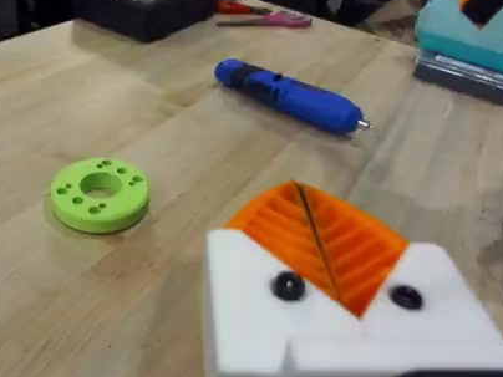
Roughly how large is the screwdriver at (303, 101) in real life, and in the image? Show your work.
Actual size ≈ 22.1 cm
Edges: (214, 70), (371, 126)
Apparent size = √((371 − 214)² + (126 − 70)²) = 167 px
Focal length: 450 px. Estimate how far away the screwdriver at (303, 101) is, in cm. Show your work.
Distance from the camera = focal length × actual size ÷ apparent size = 450 × 22.1 ÷ 167 = 59.6 cm
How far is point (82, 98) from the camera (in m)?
0.572
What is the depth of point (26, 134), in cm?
49.7
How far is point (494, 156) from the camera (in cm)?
57.6
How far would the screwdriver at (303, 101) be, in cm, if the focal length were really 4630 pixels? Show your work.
Distance from the camera = focal length × actual size ÷ apparent size = 4630 × 22.1 ÷ 167 = 612.7 cm
